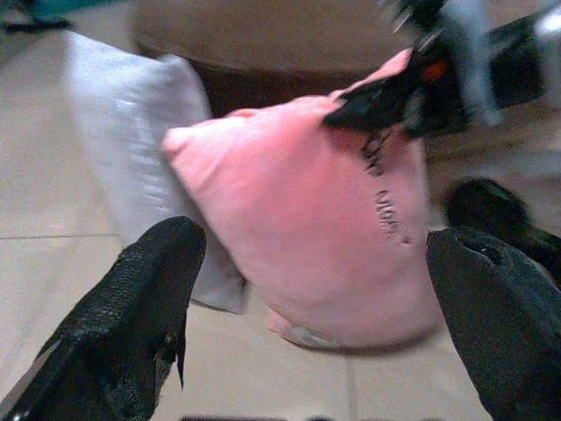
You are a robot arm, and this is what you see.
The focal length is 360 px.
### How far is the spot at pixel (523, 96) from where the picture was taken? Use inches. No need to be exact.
~9 inches.

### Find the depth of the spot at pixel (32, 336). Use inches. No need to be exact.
~25 inches.

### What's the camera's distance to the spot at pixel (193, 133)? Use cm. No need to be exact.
~40 centimeters.

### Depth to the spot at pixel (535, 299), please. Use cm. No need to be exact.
~7 centimeters.

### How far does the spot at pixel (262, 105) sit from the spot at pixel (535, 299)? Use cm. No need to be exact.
~43 centimeters.

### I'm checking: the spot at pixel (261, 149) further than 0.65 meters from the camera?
No.

